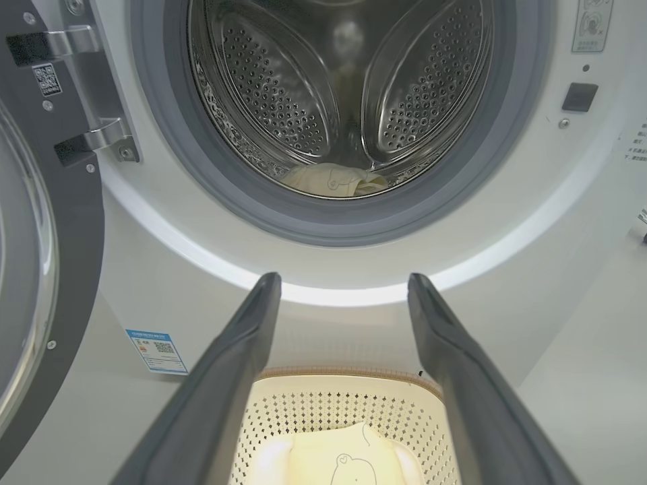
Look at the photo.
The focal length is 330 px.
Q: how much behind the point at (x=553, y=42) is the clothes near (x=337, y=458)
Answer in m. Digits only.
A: 0.22
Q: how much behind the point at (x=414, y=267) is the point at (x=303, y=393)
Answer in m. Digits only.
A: 0.06
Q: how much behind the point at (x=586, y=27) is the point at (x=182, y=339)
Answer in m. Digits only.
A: 0.25
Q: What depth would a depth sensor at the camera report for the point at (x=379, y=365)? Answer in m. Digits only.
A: 0.46
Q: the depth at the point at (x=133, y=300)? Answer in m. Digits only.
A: 0.42
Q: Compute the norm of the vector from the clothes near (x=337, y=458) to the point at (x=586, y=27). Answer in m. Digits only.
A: 0.53
